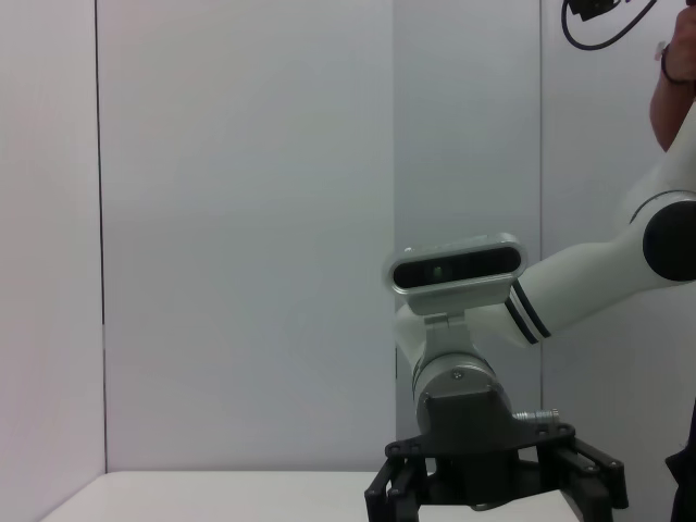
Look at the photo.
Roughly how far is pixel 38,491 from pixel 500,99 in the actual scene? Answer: Straight-line distance, pixel 38,491 to pixel 500,99: 0.849 m.
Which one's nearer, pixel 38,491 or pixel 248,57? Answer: Of pixel 38,491 and pixel 248,57, nearest the camera position is pixel 38,491.
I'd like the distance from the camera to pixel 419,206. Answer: Looking through the camera, pixel 419,206 is about 1.081 m away.
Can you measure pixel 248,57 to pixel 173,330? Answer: The vector from pixel 248,57 to pixel 173,330 has a length of 0.347 m.
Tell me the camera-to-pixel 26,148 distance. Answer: The distance between the lens and pixel 26,148 is 0.680 m.
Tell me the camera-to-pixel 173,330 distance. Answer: Pixel 173,330 has a depth from the camera of 0.816 m.
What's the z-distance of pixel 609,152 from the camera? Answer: Relative to the camera, pixel 609,152 sits at a depth of 1.080 m.
